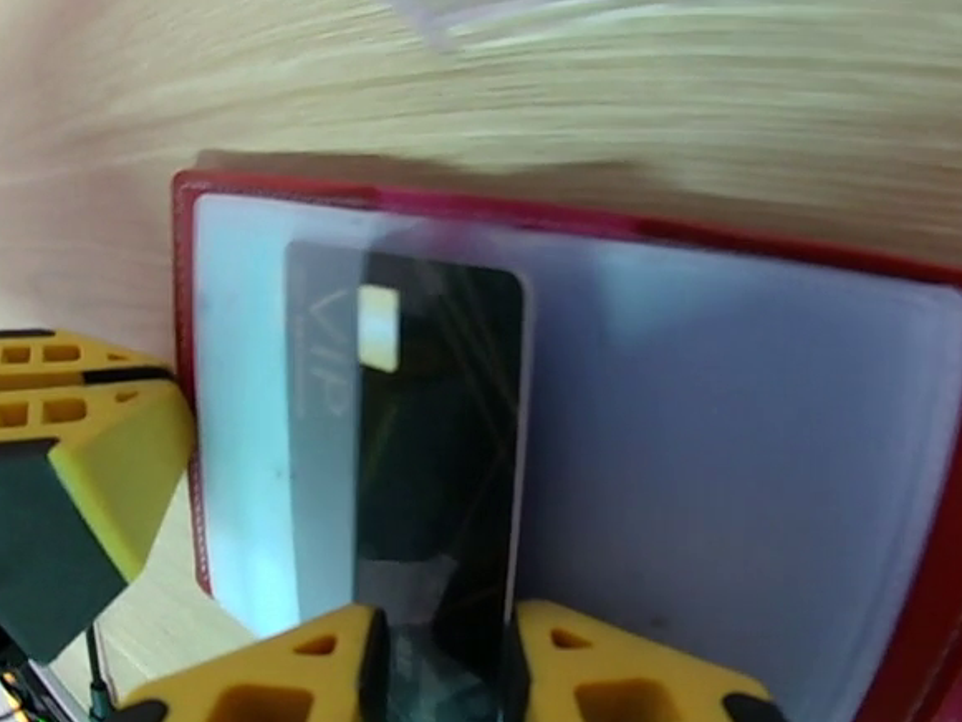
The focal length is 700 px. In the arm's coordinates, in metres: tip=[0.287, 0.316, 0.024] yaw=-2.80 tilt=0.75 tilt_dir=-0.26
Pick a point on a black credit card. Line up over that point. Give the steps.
Black credit card: pixel (437, 429)
Going straight down, the gripper lands at: (468, 619)
Error right in the picture ~ -0.006 m
Error up in the picture ~ 0.029 m
Picture right, in the arm's axes = (cos(yaw), sin(yaw)) = (cos(-2.80), sin(-2.80)) = (-0.942, -0.335)
Picture up, in the arm's axes = (-sin(yaw), cos(yaw)) = (0.335, -0.942)
Move = error right * picture right + error up * picture up = -0.006 * (-0.942, -0.335) + 0.029 * (0.335, -0.942) = (0.015, -0.025) m
New position = tip + move = (0.287, 0.316) + (0.015, -0.025) = (0.302, 0.291) m
Length of the move = sqrt(0.015**2 + (-0.025)**2) = 0.029 m
Lined up to begin with (within 0.02 m)? 0.029 >= 0.02, so no
